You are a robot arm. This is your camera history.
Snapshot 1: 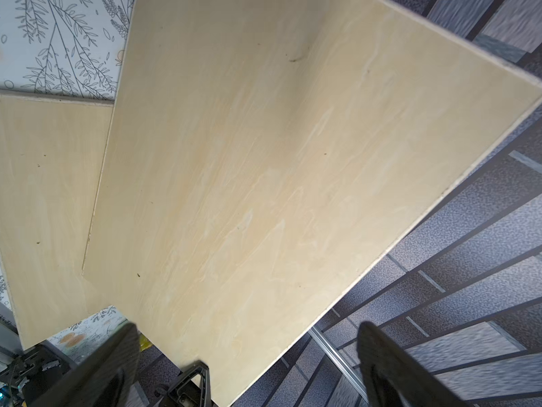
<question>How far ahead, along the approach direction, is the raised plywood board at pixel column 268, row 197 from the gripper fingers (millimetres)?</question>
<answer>120</answer>
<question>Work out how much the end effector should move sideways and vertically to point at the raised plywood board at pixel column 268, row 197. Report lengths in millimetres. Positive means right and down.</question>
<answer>21, 0</answer>
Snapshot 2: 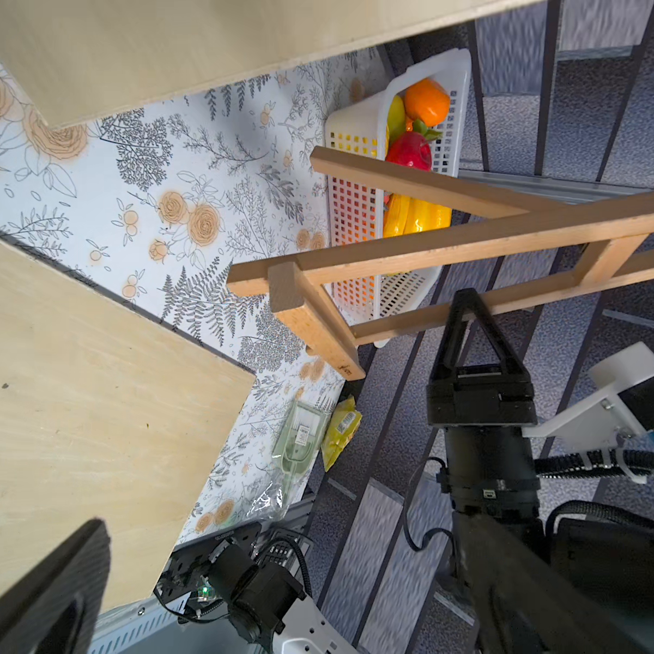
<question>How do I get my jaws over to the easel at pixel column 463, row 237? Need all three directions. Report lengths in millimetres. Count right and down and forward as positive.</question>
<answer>93, -40, 127</answer>
